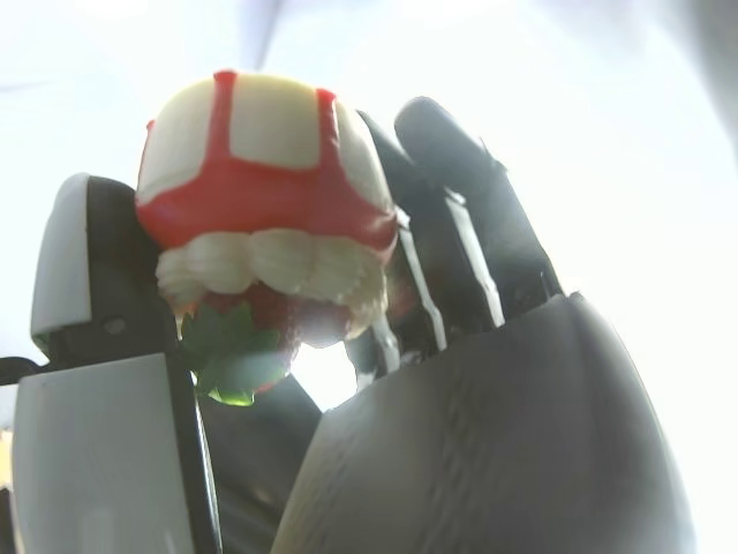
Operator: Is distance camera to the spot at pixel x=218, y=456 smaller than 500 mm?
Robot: No.
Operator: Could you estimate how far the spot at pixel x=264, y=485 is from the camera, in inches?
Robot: Around 32.2 in.
